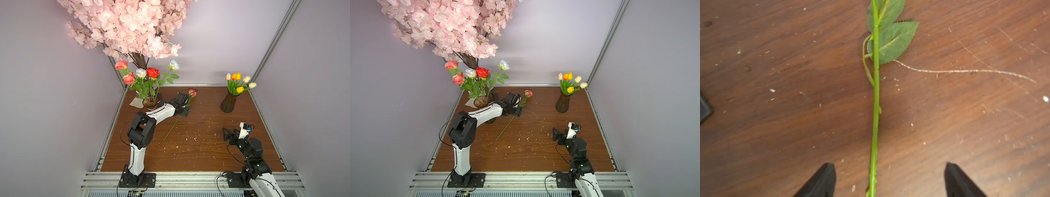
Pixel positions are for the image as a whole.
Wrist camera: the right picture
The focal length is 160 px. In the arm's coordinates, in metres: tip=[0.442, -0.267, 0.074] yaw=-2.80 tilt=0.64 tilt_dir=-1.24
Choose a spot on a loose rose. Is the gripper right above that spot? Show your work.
Loose rose: at (876, 94)
Going straight down, the gripper lands at: (887, 145)
Offset right in the image ≈ -0.010 m
Offset up in the image ≈ 0.043 m
Image right, in the arm's axes = (cos(yaw), sin(yaw)) = (cos(-2.80), sin(-2.80)) = (-0.942, -0.335)
Image up, in the arm's axes = (-sin(yaw), cos(yaw)) = (0.335, -0.942)
Move = offset right × image right + offset up × image up = -0.010 × (-0.942, -0.335) + 0.043 × (0.335, -0.942) = (0.024, -0.037) m
Goal = tip + move = (0.442, -0.267) + (0.024, -0.037) = (0.466, -0.304) m
Length of the move = √(0.024² + (-0.037)²) = 0.044 m
Lined up (within 0.02 m)? 0.044 ≥ 0.02, so no
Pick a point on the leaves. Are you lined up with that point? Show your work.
Leaves: at (894, 40)
Going straight down, the gripper lands at: (887, 145)
Offset right in the image ≈ 0.007 m
Offset up in the image ≈ 0.091 m
Image right, in the arm's axes = (cos(yaw), sin(yaw)) = (cos(-2.80), sin(-2.80)) = (-0.942, -0.335)
Image up, in the arm's axes = (-sin(yaw), cos(yaw)) = (0.335, -0.942)
Move = offset right × image right + offset up × image up = 0.007 × (-0.942, -0.335) + 0.091 × (0.335, -0.942) = (0.024, -0.088) m
Goal = tip + move = (0.442, -0.267) + (0.024, -0.088) = (0.466, -0.355) m
Length of the move = √(0.024² + (-0.088)²) = 0.091 m
Lined up (within 0.02 m)? 0.091 ≥ 0.02, so no
